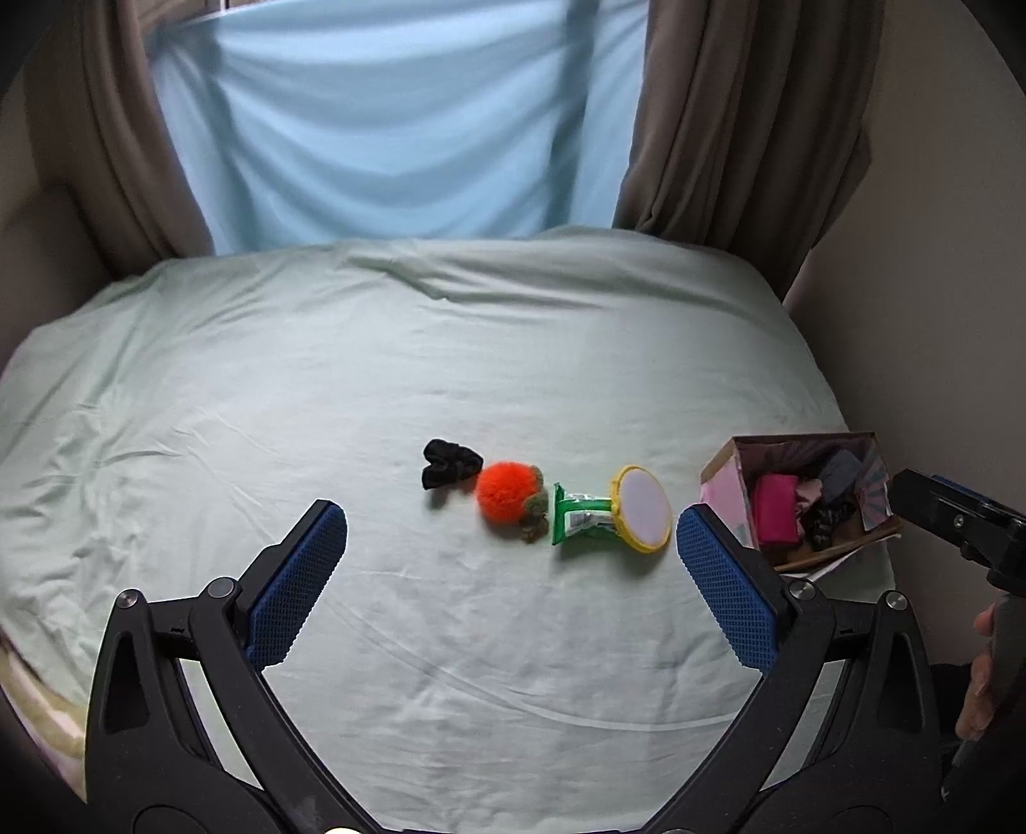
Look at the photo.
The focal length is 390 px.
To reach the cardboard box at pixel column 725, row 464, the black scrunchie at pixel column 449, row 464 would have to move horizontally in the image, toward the right.
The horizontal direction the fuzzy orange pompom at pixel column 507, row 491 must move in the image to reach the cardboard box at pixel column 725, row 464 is right.
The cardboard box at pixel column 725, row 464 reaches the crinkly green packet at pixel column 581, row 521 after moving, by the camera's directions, 18.1 centimetres to the left, 5.5 centimetres down and 0.9 centimetres back.
